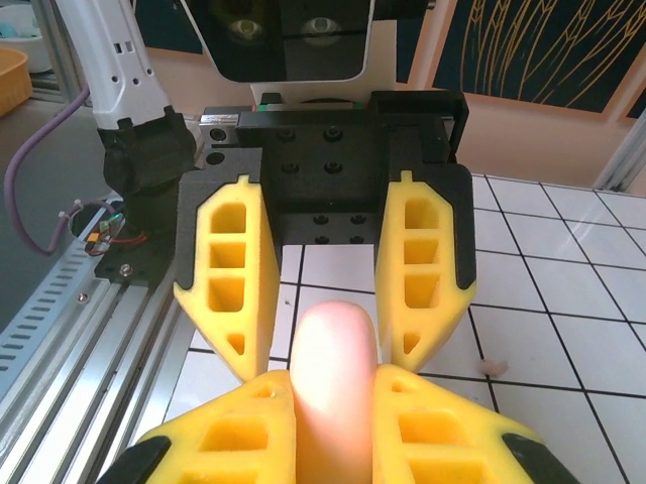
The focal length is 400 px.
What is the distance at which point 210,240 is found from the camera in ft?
0.39

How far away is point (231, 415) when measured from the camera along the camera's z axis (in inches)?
2.76

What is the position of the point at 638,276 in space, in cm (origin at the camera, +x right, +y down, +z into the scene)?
(43.5, 4.2, 54.4)

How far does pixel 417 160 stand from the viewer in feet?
0.43

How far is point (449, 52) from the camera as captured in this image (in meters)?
0.65

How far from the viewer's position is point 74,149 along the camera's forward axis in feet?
2.03

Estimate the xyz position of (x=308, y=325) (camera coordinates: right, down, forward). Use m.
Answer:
(-0.003, 0.017, 0.087)

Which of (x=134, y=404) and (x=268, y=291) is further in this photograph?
(x=134, y=404)

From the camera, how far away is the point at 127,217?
1.542ft

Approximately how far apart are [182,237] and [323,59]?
0.215 ft

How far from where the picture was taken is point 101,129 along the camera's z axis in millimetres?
391

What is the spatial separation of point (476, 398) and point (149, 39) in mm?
702

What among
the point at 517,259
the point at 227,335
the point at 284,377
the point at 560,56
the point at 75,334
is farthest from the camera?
the point at 560,56

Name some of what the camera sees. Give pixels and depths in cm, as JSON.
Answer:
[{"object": "earbud", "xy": [492, 367], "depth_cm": 39.9}]

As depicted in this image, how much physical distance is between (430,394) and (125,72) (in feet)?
1.29

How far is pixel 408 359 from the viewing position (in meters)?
0.11

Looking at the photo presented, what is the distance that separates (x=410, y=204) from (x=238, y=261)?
0.187 ft

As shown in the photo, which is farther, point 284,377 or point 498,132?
point 498,132
